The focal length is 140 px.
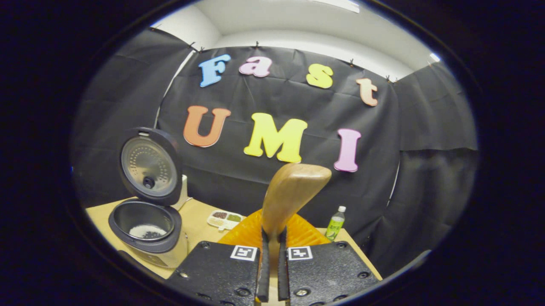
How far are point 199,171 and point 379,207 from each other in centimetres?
129.4

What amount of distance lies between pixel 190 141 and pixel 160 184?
584 mm

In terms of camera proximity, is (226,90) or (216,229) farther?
(226,90)

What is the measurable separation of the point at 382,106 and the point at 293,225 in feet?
3.773

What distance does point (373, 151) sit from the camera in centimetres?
74.7

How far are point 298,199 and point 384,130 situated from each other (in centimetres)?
105.7

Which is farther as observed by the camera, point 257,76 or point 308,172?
point 257,76

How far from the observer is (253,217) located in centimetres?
11.8

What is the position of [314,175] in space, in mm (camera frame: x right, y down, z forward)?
(25, 13, 77)

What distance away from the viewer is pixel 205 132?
797mm

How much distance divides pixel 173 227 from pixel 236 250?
322 millimetres

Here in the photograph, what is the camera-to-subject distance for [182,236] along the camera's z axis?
244 mm

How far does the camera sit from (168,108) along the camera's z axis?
0.744m

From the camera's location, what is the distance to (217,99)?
80.2 centimetres

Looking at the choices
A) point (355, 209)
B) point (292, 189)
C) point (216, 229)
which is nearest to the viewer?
point (292, 189)

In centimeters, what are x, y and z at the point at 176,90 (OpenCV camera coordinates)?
(-74.9, -58.5, 75.2)

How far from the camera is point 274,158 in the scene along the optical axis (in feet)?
2.742

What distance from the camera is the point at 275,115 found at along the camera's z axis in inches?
32.93

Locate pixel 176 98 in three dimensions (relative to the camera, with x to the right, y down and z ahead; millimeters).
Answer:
(-732, -497, 755)

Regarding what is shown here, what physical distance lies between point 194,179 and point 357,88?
1.387 metres

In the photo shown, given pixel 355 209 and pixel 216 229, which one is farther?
pixel 355 209

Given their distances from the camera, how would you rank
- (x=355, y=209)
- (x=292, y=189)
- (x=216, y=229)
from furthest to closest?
1. (x=355, y=209)
2. (x=216, y=229)
3. (x=292, y=189)

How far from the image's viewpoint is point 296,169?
0.268ft
